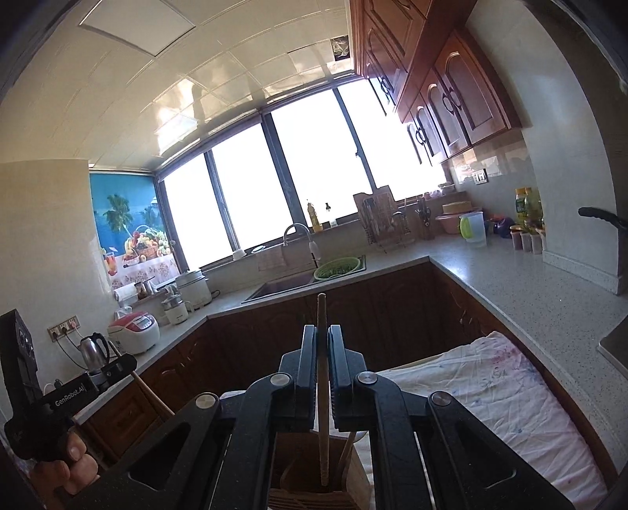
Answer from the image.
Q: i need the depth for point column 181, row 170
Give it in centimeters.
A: 203.9 centimeters
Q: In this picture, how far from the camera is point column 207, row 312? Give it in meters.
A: 1.560 meters
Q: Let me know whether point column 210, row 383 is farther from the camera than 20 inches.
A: yes
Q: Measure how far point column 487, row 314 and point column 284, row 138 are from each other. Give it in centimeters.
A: 195.4 centimeters
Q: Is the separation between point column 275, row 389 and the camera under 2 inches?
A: no
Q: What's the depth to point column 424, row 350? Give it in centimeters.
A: 128.3 centimeters
